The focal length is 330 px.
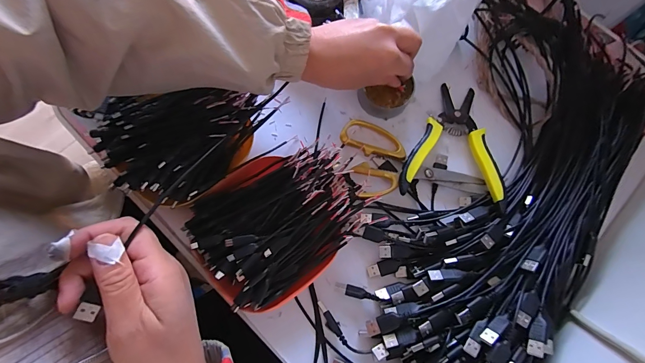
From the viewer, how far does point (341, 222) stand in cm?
32.7

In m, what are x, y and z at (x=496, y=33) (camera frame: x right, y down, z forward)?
(0.208, -0.176, 0.398)

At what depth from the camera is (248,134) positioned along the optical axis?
14.25 inches

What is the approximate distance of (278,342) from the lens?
0.34 metres

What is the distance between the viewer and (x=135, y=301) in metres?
0.21

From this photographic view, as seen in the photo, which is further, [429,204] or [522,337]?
[429,204]

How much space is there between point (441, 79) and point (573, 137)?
0.16 m

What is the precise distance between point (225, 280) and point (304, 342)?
0.351 feet

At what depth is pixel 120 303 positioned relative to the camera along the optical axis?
20.8cm

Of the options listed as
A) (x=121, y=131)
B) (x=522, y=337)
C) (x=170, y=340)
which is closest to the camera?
(x=170, y=340)

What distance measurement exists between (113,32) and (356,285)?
307 mm

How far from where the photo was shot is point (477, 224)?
1.167ft

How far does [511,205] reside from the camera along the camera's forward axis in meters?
0.36

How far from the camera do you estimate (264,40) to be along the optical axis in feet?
0.86

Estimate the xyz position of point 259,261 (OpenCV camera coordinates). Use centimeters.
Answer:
(-6.1, 7.7, 32.1)

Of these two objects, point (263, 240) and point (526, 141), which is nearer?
point (263, 240)

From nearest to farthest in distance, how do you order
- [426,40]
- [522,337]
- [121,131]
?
[522,337]
[121,131]
[426,40]

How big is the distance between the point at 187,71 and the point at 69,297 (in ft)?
0.61

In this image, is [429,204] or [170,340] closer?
[170,340]

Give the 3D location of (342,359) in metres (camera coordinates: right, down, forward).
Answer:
(0.020, 0.179, 0.336)

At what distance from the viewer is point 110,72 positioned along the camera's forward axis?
259 mm

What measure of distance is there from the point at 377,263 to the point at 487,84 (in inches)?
10.18

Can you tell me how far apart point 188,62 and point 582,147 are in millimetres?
420
